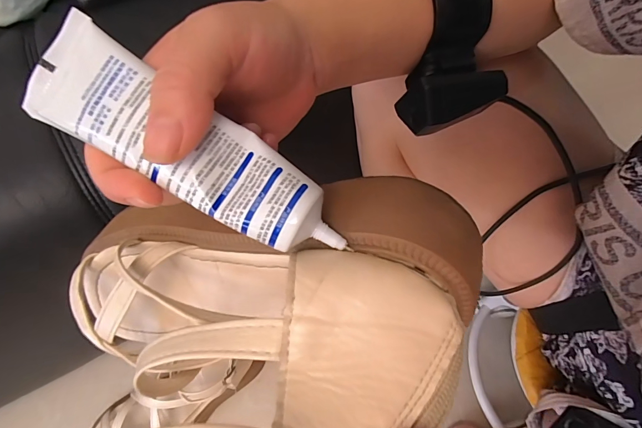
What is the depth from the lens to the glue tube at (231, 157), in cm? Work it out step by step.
Opposite edges: (50, 43), (343, 249)
Physical span parallel to the image plane ≈ 14.8 cm
Span in the image = √((343 - 50)² + (249 - 43)²) = 358 px
Focal length ≈ 360 px
Depth = focal length × physical span / span in the image = 360 × 14.8 / 358 = 14.9 cm
